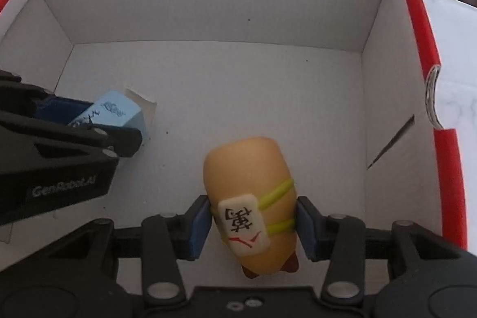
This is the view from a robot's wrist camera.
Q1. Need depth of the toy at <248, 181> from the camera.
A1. Approximately 5.2 in

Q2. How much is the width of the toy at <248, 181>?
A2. Approximately 1.5 in

